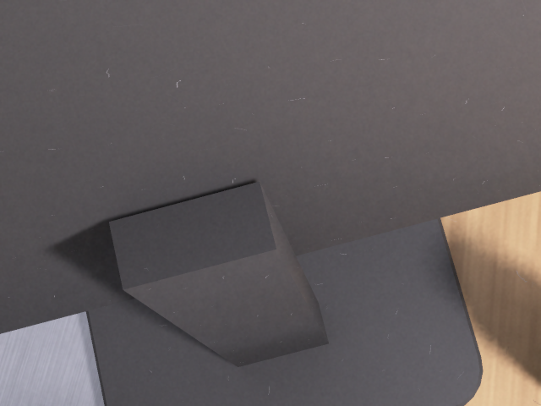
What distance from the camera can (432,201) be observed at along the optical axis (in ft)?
1.560

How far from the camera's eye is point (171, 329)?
646mm

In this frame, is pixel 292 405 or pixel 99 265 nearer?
pixel 99 265

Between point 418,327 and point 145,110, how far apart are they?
366mm

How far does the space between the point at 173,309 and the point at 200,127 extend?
0.128 m

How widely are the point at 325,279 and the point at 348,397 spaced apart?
0.070 metres

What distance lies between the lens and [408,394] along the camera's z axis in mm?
620

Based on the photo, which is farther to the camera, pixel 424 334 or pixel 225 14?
pixel 424 334

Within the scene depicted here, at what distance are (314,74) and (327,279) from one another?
352 millimetres

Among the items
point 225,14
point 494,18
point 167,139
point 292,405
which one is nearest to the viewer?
point 225,14

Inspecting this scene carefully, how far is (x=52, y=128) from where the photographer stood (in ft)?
0.962

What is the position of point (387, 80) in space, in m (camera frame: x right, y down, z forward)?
(0.034, -0.036, 0.319)

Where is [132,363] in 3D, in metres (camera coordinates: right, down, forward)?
(-0.082, 0.095, 0.644)

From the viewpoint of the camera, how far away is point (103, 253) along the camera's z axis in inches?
16.80

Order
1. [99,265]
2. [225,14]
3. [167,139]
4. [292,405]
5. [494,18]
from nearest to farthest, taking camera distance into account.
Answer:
[225,14], [494,18], [167,139], [99,265], [292,405]

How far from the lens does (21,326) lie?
1.693 ft

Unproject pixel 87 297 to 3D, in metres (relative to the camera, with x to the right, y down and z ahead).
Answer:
(-0.083, 0.043, 0.492)

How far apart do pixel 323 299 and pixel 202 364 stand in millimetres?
81

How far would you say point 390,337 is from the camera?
62.9 cm

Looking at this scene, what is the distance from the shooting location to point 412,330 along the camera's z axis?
0.629 m

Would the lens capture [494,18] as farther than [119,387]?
No

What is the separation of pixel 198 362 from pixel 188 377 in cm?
1.0

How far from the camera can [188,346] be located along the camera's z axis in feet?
2.107
